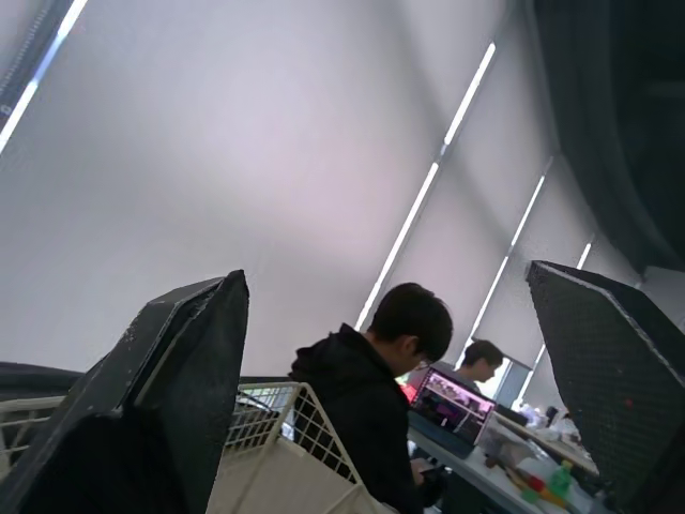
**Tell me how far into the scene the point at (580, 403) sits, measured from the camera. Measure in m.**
around 0.081 meters

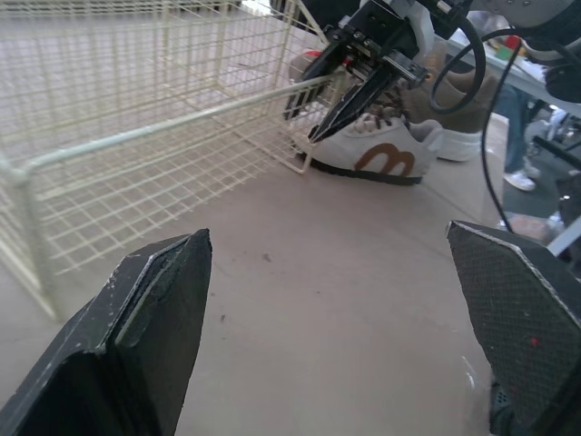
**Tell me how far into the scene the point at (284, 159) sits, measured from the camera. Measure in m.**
around 0.379 meters

